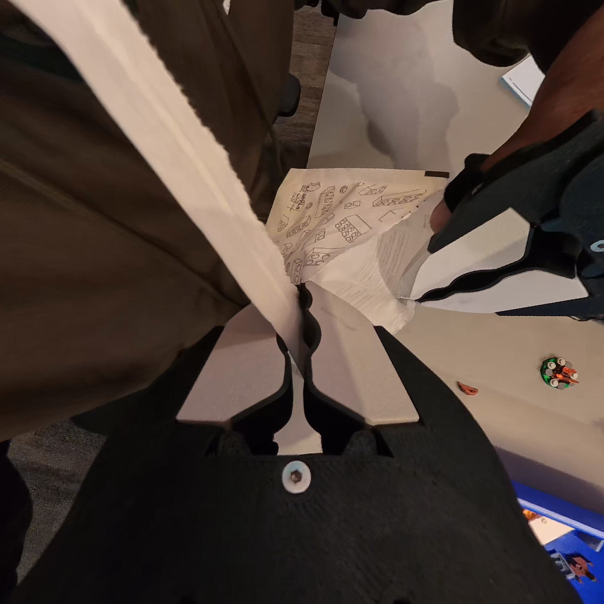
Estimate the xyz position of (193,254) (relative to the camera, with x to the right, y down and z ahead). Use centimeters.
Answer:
(-8.0, -3.5, 18.6)

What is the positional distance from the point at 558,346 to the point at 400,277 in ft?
0.774

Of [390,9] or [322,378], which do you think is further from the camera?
[390,9]

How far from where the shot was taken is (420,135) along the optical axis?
31.6 cm

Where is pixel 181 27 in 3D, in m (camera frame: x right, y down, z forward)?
(-0.061, -0.140, 0.129)

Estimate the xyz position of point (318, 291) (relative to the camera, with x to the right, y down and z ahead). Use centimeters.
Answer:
(0.8, -0.5, 11.7)

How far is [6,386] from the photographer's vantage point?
124 millimetres

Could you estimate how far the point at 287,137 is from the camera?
4.065ft

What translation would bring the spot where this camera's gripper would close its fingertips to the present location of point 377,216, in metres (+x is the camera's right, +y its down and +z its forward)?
(0.045, -0.041, 0.001)

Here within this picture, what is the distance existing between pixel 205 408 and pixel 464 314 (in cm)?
30.5

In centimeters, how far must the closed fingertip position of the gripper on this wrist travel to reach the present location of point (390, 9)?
27.8

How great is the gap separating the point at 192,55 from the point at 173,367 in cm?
16.7

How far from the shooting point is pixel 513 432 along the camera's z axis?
0.271 m

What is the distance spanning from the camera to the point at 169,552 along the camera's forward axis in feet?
0.134

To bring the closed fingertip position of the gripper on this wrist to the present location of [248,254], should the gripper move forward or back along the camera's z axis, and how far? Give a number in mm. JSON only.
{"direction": "back", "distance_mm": 63}

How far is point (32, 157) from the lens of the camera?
0.100 metres

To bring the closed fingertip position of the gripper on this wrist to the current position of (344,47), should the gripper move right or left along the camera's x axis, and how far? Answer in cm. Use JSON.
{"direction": "right", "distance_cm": 5.7}

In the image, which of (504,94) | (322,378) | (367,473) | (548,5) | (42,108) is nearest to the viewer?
(367,473)

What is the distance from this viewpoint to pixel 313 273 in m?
0.150

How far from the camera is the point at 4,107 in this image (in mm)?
90

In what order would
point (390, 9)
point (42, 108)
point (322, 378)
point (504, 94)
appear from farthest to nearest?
1. point (504, 94)
2. point (390, 9)
3. point (42, 108)
4. point (322, 378)

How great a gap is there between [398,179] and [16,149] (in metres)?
0.179

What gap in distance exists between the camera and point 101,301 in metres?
0.142

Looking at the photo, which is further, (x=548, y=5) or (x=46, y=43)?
(x=548, y=5)

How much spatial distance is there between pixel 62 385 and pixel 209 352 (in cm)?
13.3

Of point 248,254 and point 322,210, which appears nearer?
point 248,254

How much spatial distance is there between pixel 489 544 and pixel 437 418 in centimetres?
2.5
